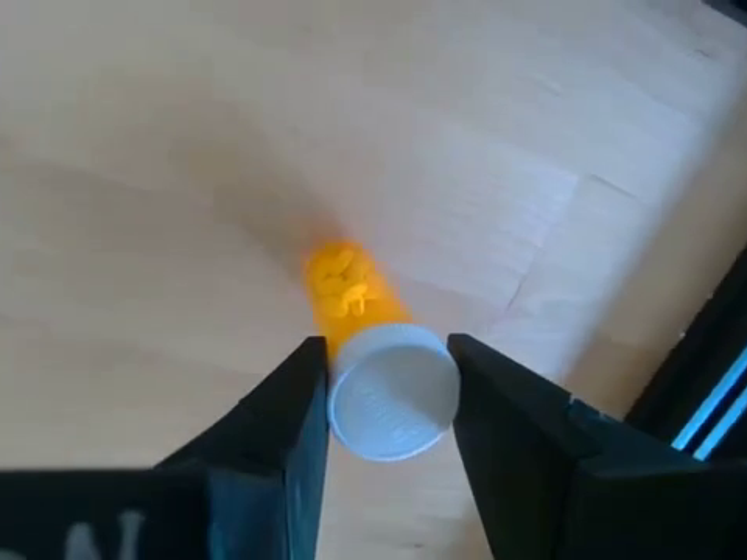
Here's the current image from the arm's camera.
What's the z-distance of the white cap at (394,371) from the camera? 8.6 centimeters
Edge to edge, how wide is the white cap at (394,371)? 2.3 centimeters
